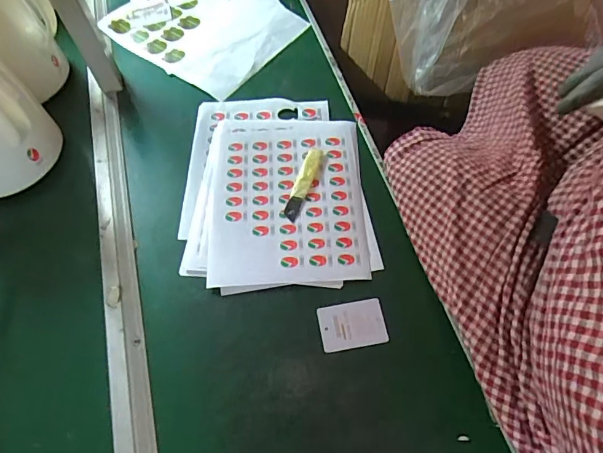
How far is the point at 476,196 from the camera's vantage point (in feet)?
1.611

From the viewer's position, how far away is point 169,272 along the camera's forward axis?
533 mm

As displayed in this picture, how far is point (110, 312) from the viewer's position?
0.514 meters

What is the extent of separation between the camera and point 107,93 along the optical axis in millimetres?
689

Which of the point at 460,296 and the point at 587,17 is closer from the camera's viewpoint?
the point at 460,296

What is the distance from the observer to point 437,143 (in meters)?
0.573

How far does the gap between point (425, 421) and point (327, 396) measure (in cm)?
9.7

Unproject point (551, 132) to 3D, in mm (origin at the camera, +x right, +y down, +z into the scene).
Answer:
(308, -116, 554)

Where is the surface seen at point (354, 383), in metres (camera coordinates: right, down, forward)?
(0.054, 0.160, 0.457)

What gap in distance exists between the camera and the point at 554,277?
0.325 metres

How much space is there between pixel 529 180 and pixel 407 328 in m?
0.209

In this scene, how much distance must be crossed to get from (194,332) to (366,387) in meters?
0.193

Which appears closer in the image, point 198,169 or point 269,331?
point 269,331

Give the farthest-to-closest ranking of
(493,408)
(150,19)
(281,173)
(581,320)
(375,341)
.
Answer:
(150,19) → (281,173) → (375,341) → (493,408) → (581,320)

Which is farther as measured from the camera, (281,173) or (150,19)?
(150,19)

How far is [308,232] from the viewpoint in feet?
1.786

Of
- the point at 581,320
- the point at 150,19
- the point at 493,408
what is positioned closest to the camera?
the point at 581,320

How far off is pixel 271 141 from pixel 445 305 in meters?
0.317

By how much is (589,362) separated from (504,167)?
1.031ft

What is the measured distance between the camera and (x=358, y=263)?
52.5 centimetres

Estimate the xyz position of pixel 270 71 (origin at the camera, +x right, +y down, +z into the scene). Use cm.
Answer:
(-4.9, -24.8, 72.9)

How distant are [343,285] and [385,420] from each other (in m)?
0.148

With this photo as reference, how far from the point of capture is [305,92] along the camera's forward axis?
74.9 cm
